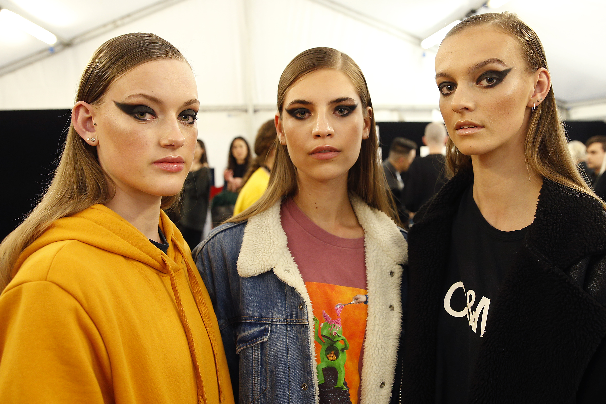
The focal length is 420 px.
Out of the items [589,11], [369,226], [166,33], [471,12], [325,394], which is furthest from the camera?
[166,33]

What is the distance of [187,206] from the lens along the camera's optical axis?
4.49 meters

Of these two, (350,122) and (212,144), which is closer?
(350,122)

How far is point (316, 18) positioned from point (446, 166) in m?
7.39

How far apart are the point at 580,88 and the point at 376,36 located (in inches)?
156

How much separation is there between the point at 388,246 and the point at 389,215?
0.29 metres

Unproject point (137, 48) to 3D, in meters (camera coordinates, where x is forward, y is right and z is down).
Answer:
(1.04, -0.40, -0.37)

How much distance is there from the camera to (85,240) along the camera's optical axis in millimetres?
902

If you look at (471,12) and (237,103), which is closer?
(471,12)

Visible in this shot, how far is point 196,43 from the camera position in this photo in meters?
7.87

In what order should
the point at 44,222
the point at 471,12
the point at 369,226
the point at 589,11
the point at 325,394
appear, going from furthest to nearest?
1. the point at 471,12
2. the point at 589,11
3. the point at 369,226
4. the point at 325,394
5. the point at 44,222

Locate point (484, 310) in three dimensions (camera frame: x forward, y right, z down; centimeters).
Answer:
(106, 47, 28)

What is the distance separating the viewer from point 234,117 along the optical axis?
827cm

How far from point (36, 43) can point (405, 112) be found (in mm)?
6646

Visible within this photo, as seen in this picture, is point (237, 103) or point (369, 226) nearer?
point (369, 226)

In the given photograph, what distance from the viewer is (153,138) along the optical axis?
1029 millimetres

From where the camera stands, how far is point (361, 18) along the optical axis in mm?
8010

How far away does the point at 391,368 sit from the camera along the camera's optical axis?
1.26 meters

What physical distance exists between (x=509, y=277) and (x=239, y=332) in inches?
30.6

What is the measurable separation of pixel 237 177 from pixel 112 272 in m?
4.33

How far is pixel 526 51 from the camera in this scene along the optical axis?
3.57ft

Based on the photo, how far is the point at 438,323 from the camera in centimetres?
120

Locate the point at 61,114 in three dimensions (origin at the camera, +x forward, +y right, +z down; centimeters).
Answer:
(323, -179, -65)
